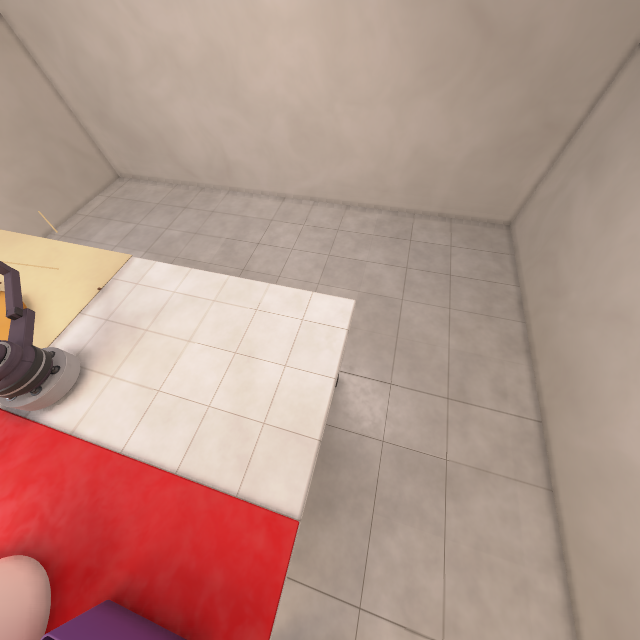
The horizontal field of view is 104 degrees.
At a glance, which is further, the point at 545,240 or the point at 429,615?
the point at 545,240

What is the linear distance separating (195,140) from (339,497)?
282.3 cm

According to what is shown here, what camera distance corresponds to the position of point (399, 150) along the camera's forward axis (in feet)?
5.86

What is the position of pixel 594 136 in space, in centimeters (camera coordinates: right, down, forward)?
(145.0, -96.9, 130.8)

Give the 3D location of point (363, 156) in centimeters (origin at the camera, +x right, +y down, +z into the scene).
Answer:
(33.1, -124.3, 188.3)

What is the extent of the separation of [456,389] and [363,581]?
0.95m

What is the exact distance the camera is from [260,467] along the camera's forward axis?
22.91 inches

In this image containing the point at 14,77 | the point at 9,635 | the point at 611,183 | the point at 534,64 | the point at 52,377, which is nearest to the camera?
the point at 9,635

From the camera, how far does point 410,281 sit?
1.76 metres

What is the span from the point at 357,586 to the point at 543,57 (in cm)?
260.8

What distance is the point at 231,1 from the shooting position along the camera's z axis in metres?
1.40

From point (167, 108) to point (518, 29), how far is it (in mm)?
2343

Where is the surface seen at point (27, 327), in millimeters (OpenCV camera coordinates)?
(-793, 20, 672)

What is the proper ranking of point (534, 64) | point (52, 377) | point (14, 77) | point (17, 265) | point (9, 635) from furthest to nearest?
point (14, 77) → point (534, 64) → point (17, 265) → point (52, 377) → point (9, 635)

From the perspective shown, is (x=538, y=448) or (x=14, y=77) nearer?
(x=538, y=448)

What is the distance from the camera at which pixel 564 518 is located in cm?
102.2

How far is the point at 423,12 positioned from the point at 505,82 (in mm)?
571

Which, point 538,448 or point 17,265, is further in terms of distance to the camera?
point 538,448

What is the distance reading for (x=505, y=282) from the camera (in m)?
1.71

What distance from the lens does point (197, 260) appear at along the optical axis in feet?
6.50

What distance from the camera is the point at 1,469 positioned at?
600 mm

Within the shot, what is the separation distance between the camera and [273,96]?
1.72 m

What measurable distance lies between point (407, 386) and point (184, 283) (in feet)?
3.93
